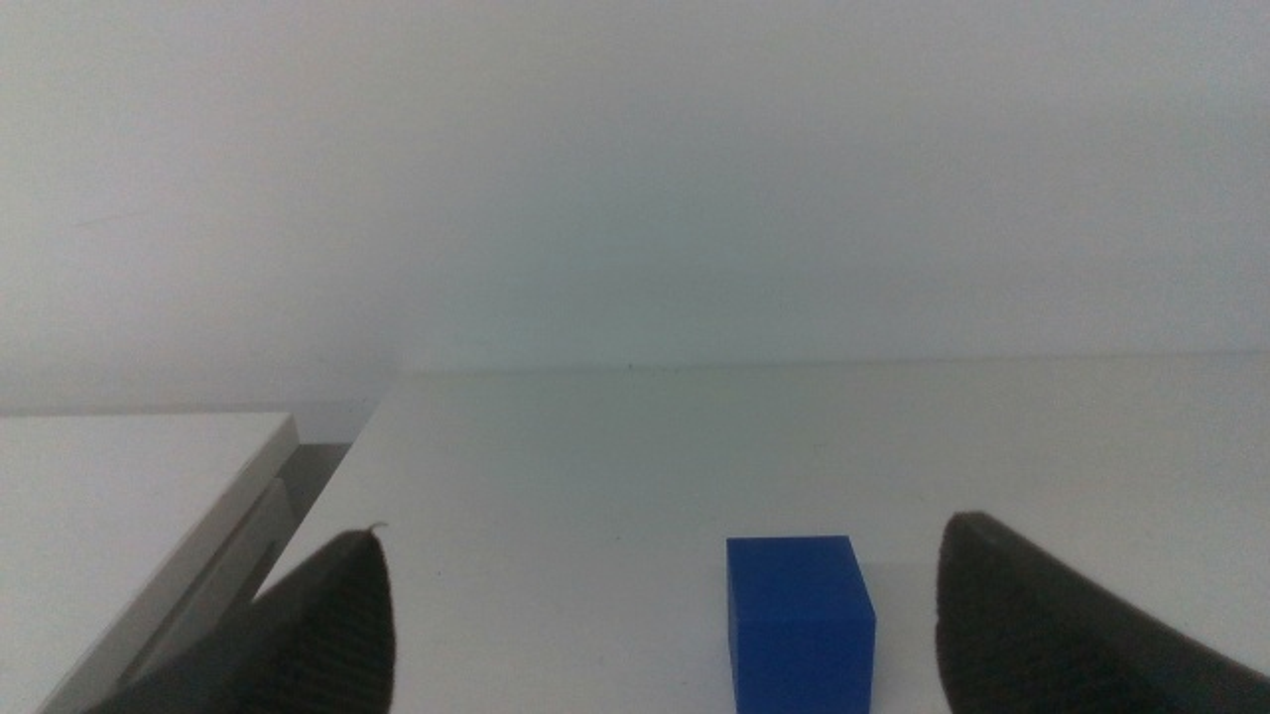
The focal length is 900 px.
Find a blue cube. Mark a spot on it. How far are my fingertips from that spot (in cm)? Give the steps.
Where the fingertips would meet: at (664, 591), depth ≈ 11.9 cm
Blue cube: at (800, 607), depth ≈ 32.1 cm
Forward = object depth - fingertip depth = 32.1 - 11.9 = 20.2 cm
Right of the fingertips ≈ 5.5 cm
Down from the fingertips ≈ 5.8 cm
Total distance = sqrt(forward^2 + right^2 + down^2) = sqrt(20.2^2 + 5.5^2 + 5.8^2) = 21.7 cm
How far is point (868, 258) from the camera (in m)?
0.607
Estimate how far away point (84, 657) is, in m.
0.394
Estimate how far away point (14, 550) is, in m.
0.474
